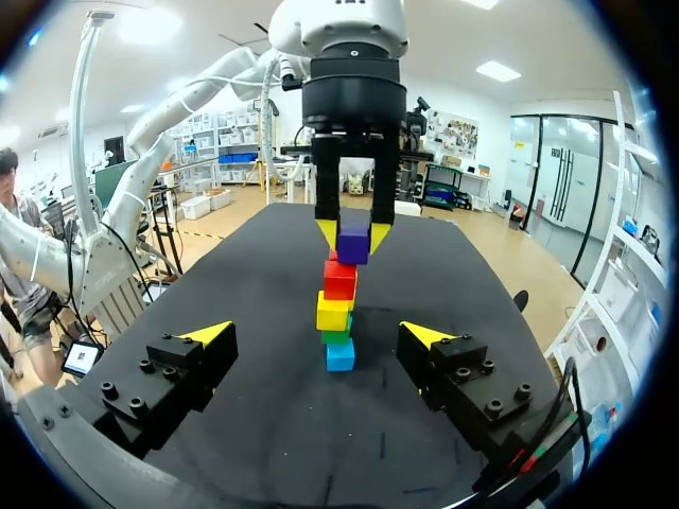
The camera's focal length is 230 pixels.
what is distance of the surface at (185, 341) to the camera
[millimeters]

69 mm

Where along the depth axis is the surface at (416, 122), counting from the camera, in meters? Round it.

2.23 m

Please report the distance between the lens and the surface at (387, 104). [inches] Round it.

4 in

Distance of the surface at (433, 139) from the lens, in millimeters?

3905 mm

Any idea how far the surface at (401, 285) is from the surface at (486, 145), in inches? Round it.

209 in

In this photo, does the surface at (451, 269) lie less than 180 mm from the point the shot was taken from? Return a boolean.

false

